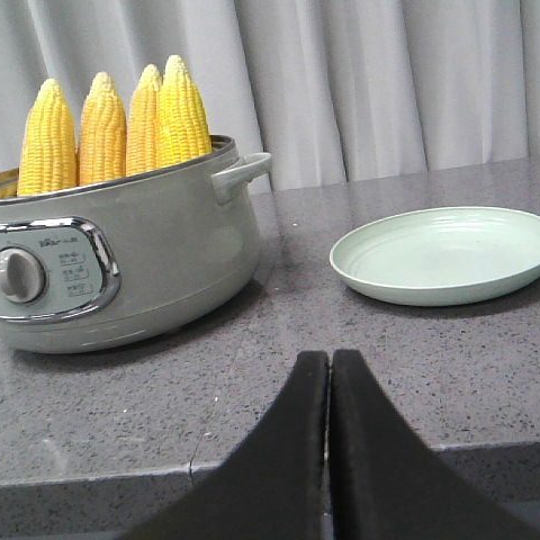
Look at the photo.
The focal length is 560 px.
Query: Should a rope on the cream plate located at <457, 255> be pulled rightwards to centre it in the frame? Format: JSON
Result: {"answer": "no"}
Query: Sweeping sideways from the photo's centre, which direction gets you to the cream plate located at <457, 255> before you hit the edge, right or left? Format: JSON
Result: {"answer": "right"}
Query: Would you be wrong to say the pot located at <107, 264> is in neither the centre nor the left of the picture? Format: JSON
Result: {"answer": "yes"}
